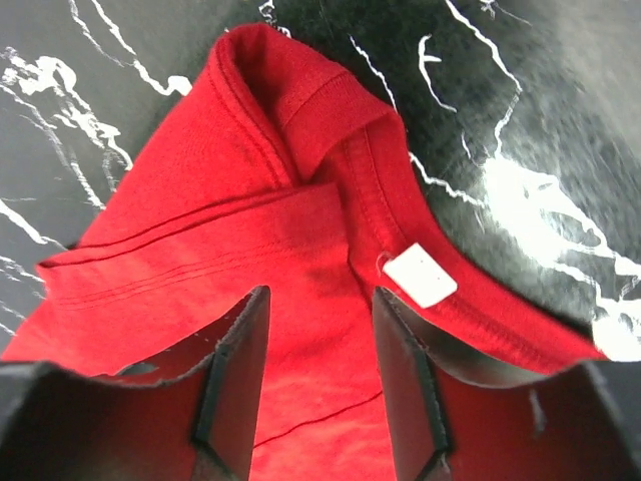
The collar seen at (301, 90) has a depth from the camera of 14.1 centimetres.
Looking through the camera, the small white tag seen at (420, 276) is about 16.7 centimetres away.
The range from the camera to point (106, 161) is 19.2 centimetres.
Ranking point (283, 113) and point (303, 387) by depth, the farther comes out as point (303, 387).
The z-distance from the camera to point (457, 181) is 15.5 centimetres.
